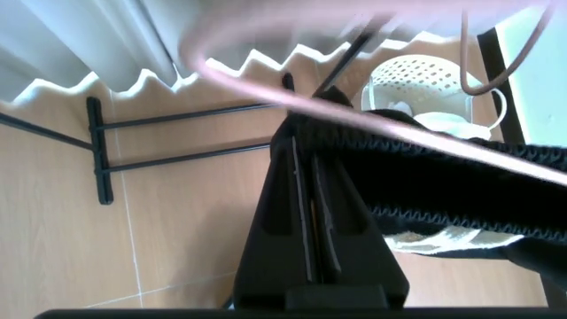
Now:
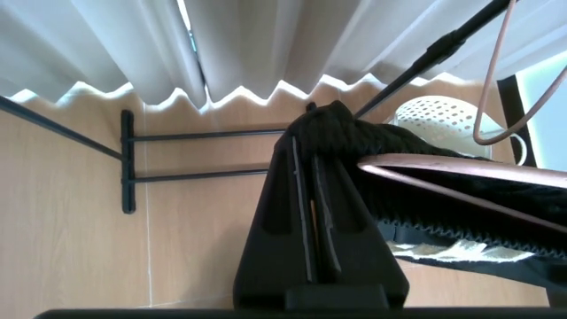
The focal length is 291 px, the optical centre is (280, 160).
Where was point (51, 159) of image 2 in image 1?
[17, 156]
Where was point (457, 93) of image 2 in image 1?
[438, 51]
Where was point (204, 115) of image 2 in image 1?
[176, 93]
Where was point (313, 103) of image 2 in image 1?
[288, 74]
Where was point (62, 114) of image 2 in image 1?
[23, 110]
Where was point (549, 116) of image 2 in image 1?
[529, 67]
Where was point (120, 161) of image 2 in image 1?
[92, 151]
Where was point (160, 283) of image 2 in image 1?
[147, 270]
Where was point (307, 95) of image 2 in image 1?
[282, 65]
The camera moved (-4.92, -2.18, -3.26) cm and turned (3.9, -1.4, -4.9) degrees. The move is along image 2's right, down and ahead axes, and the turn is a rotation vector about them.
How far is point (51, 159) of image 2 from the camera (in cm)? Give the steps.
In image 1: (17, 156)
Lens distortion: small
Corrected for the turn = (17, 156) rotated by (-3.9, 1.4, 4.9) degrees = (30, 154)
Disparity in x = 30 - 51 = -21 px
Pixels from centre = 30 - 280 = -250 px
Depth = (focal length * move right - pixels from centre * move ahead) / disparity = (291 * (-4.92) - (-250) * (-3.26)) / (-21) = (-1431.72 - 815) / (-21) = -2246.72 / (-21) = 107.0 cm
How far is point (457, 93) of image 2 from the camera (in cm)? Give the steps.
In image 1: (438, 51)
Lens distortion: small
Corrected for the turn = (438, 51) rotated by (-3.9, 1.4, 4.9) degrees = (452, 86)
Disparity in y = 86 - 93 = -7 px, too small to triangulate
Depth by eye ~ 133.2 cm
